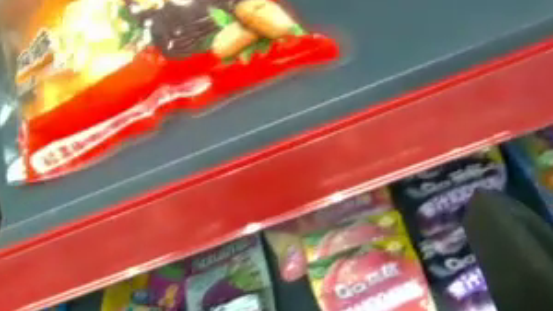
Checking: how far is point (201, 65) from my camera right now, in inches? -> I'd say 11.9 inches.
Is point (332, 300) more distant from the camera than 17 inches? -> yes
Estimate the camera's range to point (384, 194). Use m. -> I'd say 0.716 meters.
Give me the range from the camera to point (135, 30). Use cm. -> It's about 29.6 centimeters away.
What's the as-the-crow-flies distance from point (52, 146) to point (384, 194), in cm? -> The distance is about 47.5 centimeters.
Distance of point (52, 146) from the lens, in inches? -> About 12.1 inches.
